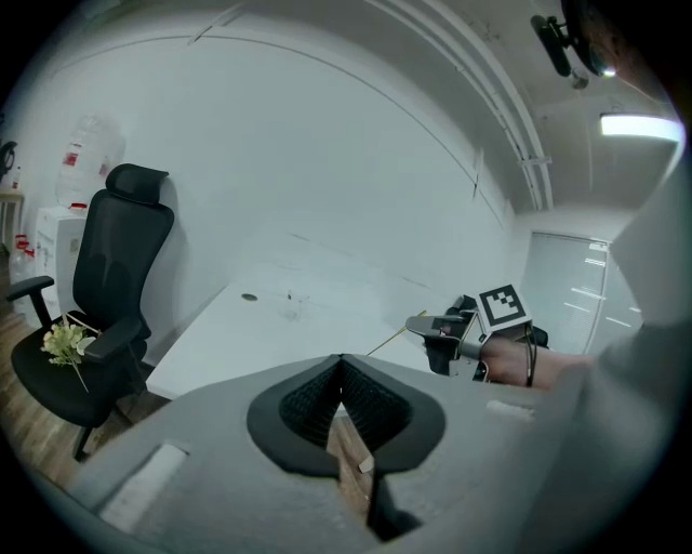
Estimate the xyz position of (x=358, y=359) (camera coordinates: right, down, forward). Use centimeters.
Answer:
(0.8, 5.4, 9.7)

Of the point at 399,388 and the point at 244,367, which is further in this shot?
the point at 244,367

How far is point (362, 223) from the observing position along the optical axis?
0.870 meters

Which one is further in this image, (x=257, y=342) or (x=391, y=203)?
(x=391, y=203)

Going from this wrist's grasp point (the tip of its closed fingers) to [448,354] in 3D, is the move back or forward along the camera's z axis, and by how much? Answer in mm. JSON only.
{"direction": "forward", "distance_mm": 108}

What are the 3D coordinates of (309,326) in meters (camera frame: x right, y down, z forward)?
(-0.138, 0.197, 0.604)

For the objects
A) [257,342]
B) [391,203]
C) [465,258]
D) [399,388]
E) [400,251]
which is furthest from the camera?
[465,258]

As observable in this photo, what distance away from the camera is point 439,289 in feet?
4.039

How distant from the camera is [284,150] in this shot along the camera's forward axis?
2.125ft

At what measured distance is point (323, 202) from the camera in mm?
771

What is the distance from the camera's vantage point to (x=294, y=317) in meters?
0.609

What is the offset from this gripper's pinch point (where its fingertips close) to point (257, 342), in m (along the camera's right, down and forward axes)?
(-0.244, 0.128, 0.280)

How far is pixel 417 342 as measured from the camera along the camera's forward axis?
4.205 feet

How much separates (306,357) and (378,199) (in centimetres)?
85.9

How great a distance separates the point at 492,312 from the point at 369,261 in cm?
77.3

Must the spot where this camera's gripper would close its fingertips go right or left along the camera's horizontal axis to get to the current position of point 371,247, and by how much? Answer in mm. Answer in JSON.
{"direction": "right", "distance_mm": 140}

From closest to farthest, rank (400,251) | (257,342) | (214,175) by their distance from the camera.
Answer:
(257,342), (214,175), (400,251)

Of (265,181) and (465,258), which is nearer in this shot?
(265,181)

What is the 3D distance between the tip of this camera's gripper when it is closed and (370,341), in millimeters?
605

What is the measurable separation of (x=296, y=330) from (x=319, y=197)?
2.035 feet

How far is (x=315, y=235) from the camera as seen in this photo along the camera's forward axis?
79.1 cm

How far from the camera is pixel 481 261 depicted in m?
1.449

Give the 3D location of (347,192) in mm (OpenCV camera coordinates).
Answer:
(11, -437, 804)

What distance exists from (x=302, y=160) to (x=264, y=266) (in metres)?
0.550

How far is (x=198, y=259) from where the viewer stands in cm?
60.5

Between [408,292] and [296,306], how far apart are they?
0.804 m

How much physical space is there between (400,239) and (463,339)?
88.4 cm
